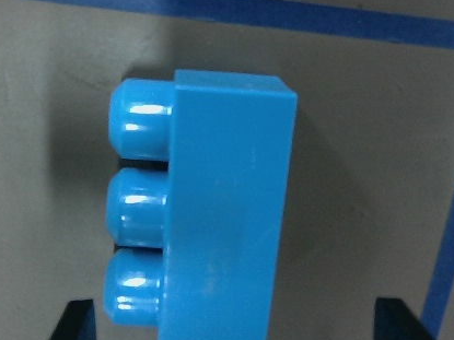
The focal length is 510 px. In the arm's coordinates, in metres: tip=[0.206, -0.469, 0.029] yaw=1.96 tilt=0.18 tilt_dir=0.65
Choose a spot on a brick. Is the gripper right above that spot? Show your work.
Brick: at (211, 230)
Where the gripper would land: (236, 303)
Offset right in the image ≈ -0.008 m
Offset up in the image ≈ 0.026 m
Image right, in the arm's axes = (cos(yaw), sin(yaw)) = (cos(1.96), sin(1.96)) = (-0.379, 0.925)
Image up, in the arm's axes = (-sin(yaw), cos(yaw)) = (-0.925, -0.379)
Move = offset right · image right + offset up · image up = -0.008 · (-0.379, 0.925) + 0.026 · (-0.925, -0.379) = (-0.021, -0.017) m
Goal = tip + move = (0.206, -0.469) + (-0.021, -0.017) = (0.185, -0.486) m
Distance to move = √((-0.021)² + (-0.017)²) = 0.027 m
Lined up (within 0.02 m)? 0.027 ≥ 0.02, so no
